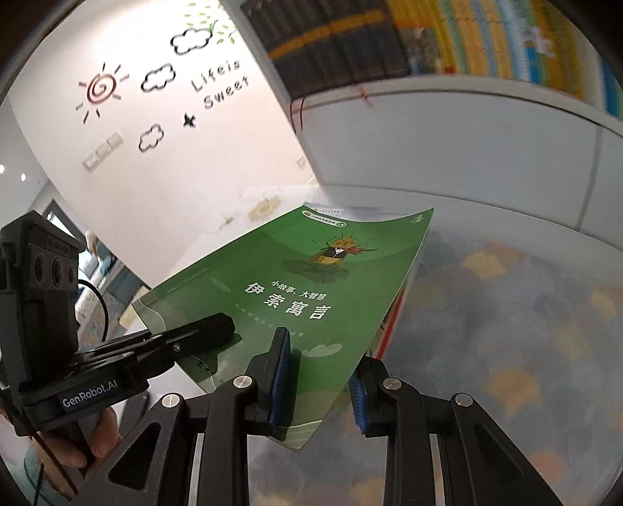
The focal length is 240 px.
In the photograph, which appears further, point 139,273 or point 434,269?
point 139,273

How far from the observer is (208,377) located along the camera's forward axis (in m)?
0.12

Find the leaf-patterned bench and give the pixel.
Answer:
(525, 331)

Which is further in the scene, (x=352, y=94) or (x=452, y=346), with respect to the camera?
(x=352, y=94)

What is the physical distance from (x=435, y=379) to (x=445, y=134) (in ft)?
0.94

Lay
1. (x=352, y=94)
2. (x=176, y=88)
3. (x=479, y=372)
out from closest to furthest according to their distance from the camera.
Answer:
(x=479, y=372), (x=352, y=94), (x=176, y=88)

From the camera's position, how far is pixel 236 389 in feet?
0.23

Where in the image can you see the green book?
(311, 295)

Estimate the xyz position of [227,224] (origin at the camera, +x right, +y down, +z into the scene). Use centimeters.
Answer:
(-18.8, -10.4, 49.5)

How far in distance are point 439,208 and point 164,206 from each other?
1290 mm

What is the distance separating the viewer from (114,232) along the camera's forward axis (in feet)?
2.97

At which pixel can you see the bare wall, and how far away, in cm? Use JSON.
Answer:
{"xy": [163, 164], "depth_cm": 101.0}

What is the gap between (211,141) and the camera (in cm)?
117.1

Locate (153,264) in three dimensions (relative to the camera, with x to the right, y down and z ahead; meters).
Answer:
(-0.884, -0.044, 1.110)

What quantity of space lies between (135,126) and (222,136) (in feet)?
1.80

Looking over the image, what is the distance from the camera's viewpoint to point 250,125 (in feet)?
4.35

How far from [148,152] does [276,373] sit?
137.1cm

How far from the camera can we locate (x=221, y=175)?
1.29m

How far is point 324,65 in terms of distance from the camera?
0.26 metres

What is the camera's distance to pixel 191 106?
999mm

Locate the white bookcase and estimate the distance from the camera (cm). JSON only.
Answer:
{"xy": [447, 148], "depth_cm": 25.7}
